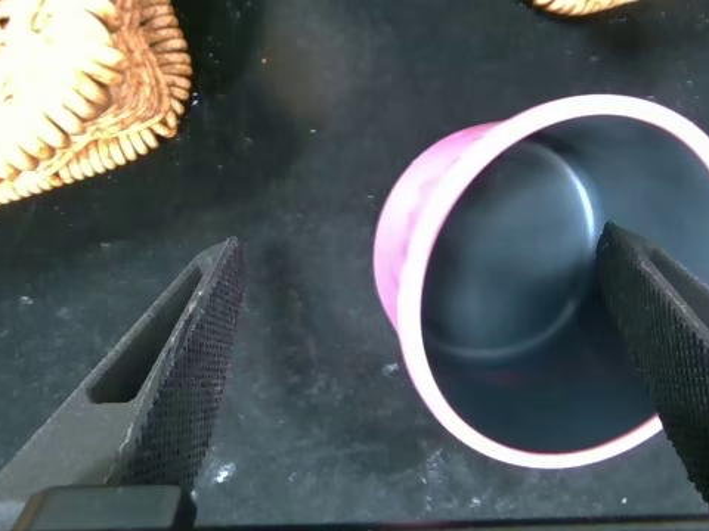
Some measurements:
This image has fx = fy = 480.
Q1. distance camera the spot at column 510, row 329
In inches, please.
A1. The spot at column 510, row 329 sits about 6.4 in away.

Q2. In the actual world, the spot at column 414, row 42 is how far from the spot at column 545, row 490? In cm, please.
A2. Somewhere around 17.0 cm.

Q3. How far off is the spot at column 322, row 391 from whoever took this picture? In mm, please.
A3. About 160 mm from the camera.

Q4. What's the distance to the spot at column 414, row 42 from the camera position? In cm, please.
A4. Close to 13.9 cm.

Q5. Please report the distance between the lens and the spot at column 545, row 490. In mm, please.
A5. Somewhere near 183 mm.

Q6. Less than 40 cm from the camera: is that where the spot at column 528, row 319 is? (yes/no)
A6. Yes

